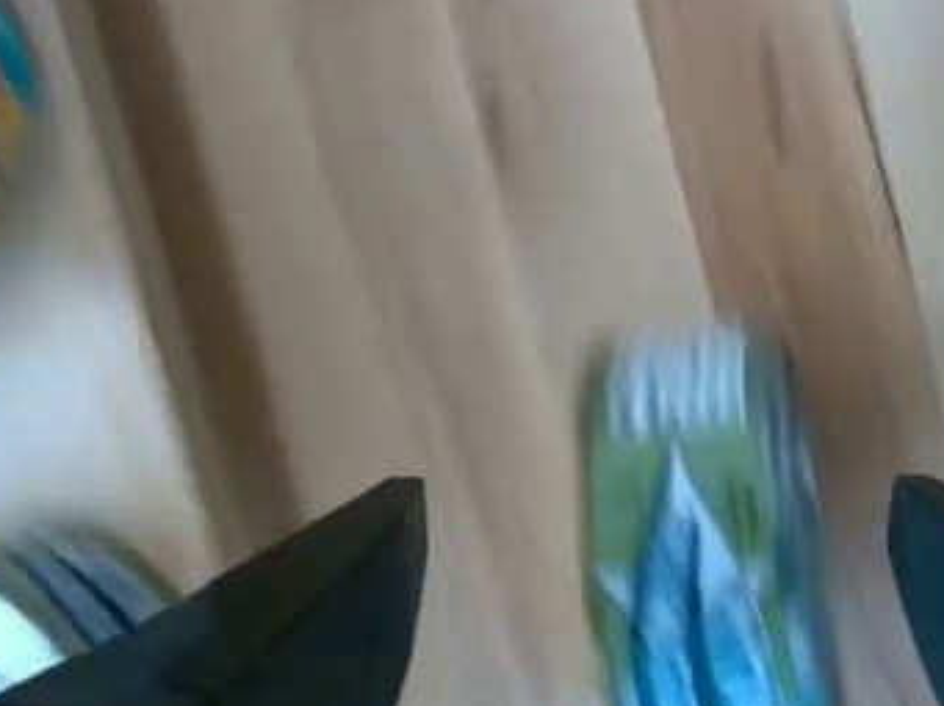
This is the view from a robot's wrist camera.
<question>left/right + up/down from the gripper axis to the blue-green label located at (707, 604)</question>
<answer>1.1 cm right / 3.7 cm down</answer>
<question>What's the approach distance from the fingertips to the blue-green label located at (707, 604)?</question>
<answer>approx. 3.6 cm</answer>
